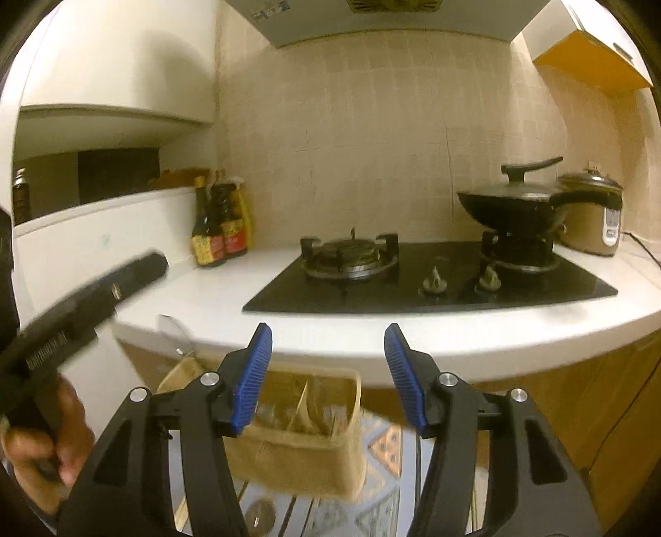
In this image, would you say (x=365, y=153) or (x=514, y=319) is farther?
(x=365, y=153)

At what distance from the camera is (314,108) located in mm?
717

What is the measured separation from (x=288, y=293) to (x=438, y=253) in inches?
15.05

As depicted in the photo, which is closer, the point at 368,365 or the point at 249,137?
the point at 368,365

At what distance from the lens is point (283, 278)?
1.739 ft

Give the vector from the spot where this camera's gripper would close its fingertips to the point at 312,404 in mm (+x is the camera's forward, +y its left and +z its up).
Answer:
(81, 16, -87)

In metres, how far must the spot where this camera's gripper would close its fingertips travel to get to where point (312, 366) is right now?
0.181

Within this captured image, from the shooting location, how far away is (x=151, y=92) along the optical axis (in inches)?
18.18

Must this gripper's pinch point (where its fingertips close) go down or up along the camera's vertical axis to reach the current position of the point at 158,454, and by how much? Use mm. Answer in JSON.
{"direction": "down", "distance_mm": 20}

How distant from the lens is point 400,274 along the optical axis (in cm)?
48.3

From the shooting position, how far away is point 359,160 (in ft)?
2.460

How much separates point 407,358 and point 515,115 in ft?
3.127

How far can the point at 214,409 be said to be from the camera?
6.6 cm

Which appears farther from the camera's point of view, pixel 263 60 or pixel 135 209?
pixel 263 60

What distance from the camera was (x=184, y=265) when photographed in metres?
0.670

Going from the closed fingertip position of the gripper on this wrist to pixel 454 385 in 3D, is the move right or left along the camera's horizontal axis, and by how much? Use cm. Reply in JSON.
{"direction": "right", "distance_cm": 4.1}

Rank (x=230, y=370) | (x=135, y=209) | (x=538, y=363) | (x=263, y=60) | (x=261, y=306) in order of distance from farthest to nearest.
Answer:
(x=263, y=60) > (x=135, y=209) > (x=261, y=306) > (x=538, y=363) > (x=230, y=370)

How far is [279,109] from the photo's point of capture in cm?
73.8

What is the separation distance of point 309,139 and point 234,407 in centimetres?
83.3

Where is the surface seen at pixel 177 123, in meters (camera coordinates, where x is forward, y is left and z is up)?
(0.650, 0.518, 0.499)

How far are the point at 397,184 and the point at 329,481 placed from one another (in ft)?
2.523

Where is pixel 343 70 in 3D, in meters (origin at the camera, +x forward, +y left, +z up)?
(0.655, -0.047, 0.657)

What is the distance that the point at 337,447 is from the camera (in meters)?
0.138

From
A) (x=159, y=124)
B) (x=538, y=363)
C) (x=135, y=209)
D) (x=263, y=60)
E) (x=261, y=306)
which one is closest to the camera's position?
(x=538, y=363)

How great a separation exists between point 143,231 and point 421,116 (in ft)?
2.848

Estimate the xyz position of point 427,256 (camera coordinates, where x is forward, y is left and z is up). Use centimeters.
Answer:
(57.2, -23.3, 3.1)

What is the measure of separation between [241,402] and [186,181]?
835mm
